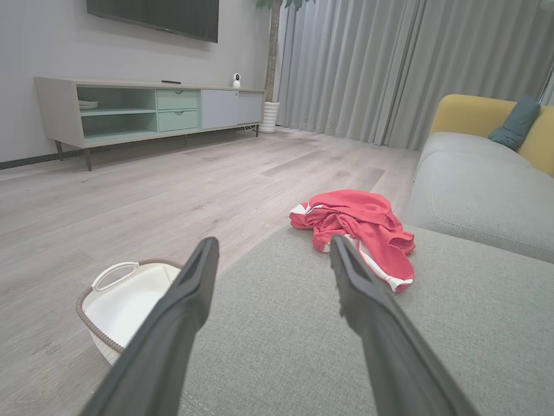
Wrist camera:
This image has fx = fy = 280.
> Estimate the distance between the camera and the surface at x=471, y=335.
0.28 metres
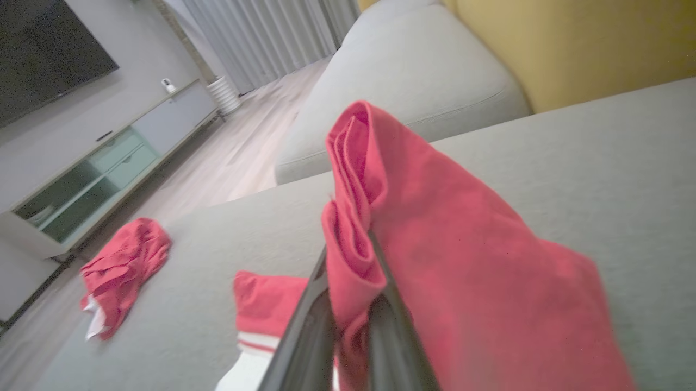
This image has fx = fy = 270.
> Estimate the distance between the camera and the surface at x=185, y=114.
2.51 metres
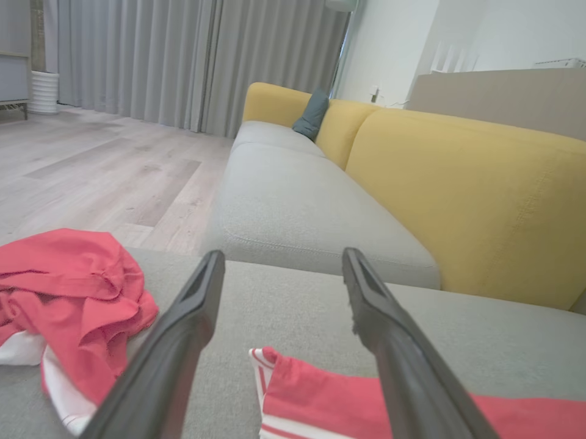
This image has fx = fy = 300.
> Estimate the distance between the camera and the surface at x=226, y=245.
0.61 metres
